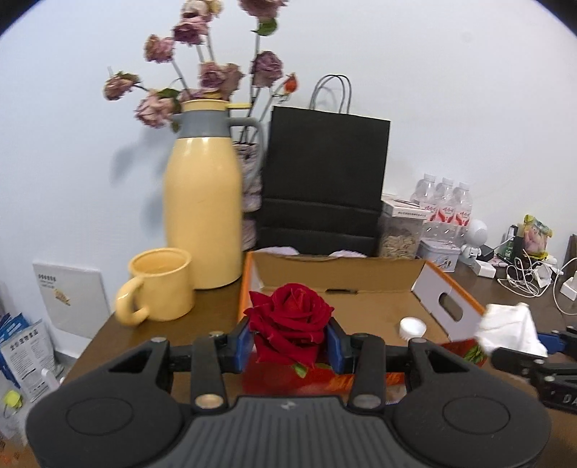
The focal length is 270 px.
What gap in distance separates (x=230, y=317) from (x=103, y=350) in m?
0.191

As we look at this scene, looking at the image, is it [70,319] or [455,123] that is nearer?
[455,123]

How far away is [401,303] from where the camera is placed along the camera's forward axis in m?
0.440

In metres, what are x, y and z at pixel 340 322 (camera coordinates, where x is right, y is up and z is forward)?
(0.076, -0.093, 0.388)

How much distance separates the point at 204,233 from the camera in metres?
0.401

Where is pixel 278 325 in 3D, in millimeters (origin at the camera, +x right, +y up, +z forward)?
(-5, -33, 131)

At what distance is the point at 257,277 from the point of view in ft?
1.426

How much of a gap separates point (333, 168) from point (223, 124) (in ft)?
0.809

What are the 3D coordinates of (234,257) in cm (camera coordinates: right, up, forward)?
(-9.3, 0.5, 45.6)

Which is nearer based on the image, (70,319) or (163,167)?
(163,167)

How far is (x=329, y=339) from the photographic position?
12.6 cm

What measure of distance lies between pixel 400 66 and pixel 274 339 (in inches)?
28.11

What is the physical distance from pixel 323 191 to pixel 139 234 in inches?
20.73

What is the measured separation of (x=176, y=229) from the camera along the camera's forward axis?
1.297 feet

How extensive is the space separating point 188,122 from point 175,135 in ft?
0.930

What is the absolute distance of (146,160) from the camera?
606mm

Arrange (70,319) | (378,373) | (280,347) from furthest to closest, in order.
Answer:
(70,319), (280,347), (378,373)

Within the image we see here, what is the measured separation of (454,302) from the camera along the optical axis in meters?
0.363

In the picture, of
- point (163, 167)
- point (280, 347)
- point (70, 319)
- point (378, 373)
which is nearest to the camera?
point (378, 373)

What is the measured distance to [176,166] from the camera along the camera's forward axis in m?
0.364

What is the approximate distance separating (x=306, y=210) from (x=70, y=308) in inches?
38.65

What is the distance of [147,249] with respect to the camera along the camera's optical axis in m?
0.706

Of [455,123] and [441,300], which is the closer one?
[441,300]
